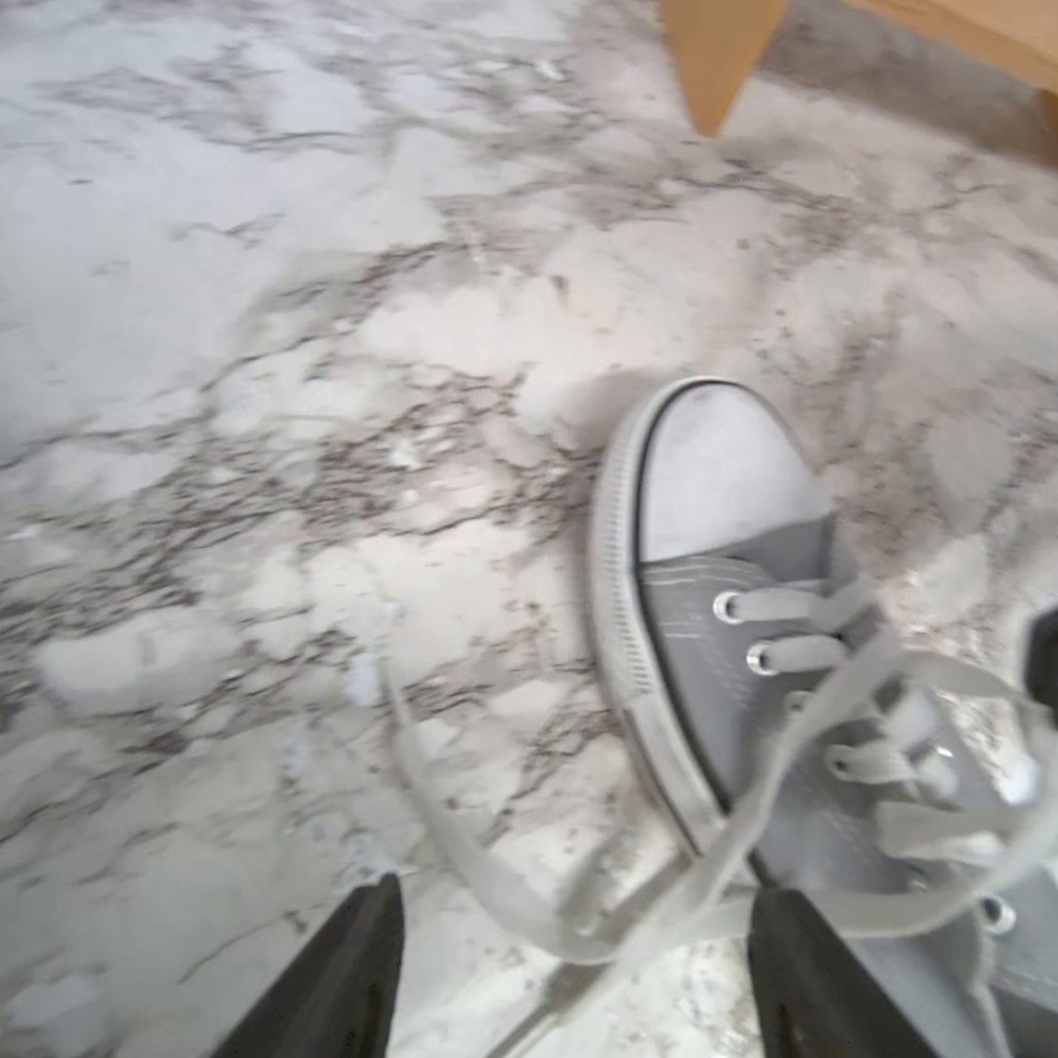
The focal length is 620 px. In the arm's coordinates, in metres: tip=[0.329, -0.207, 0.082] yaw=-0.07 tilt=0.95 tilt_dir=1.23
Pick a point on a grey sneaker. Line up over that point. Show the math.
Grey sneaker: pixel (735, 614)
Where the gripper would land: (473, 900)
Error right in the image ≈ 0.059 m
Error up in the image ≈ 0.065 m
Image right, in the arm's axes = (cos(yaw), sin(yaw)) = (cos(-0.07), sin(-0.07)) = (0.998, -0.070)
Image up, in the arm's axes = (-sin(yaw), cos(yaw)) = (0.070, 0.998)
Move = error right × image right + error up × image up = 0.059 × (0.998, -0.070) + 0.065 × (0.070, 0.998) = (0.063, 0.061) m
Goal = tip + move = (0.329, -0.207) + (0.063, 0.061) = (0.392, -0.146) m
Distance to move = √(0.063² + 0.061²) = 0.088 m
Lined up before the move (within 0.02 m)? 0.088 ≥ 0.02, so no
